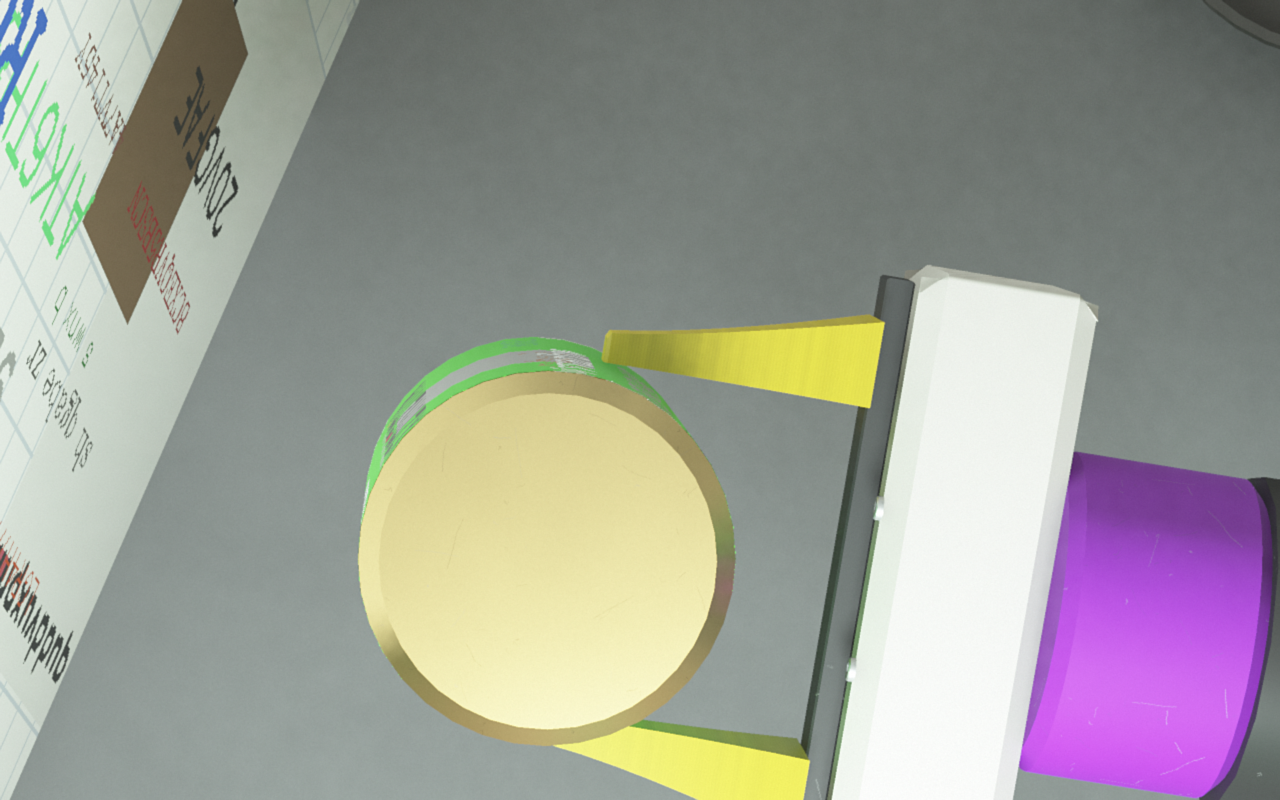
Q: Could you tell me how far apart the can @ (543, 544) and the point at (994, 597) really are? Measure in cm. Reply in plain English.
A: Taking depth into account, the can @ (543, 544) and the point at (994, 597) are 10.2 centimeters apart.
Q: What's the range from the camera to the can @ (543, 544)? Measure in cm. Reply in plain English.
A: The distance from the camera to the can @ (543, 544) is 77.6 centimeters.
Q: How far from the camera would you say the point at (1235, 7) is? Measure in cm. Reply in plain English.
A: The point at (1235, 7) is at a depth of 107.0 centimeters.
